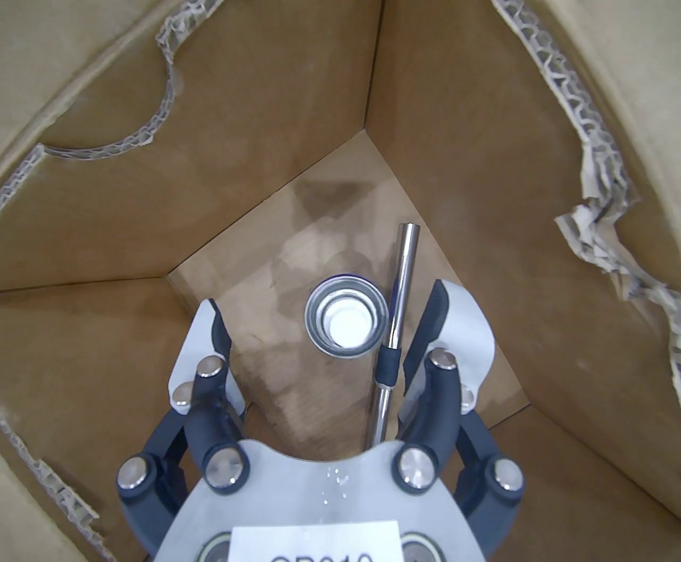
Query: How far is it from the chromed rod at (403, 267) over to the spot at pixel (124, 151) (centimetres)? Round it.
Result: That's roughly 18 cm.
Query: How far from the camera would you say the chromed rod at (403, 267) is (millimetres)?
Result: Its depth is about 207 mm.
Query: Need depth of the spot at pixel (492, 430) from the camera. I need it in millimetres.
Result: Close to 237 mm.
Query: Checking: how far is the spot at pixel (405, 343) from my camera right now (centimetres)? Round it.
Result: It's 23 cm away.
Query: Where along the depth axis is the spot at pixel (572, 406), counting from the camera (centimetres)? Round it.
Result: It's roughly 16 cm from the lens.
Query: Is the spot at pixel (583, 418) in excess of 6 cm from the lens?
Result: Yes
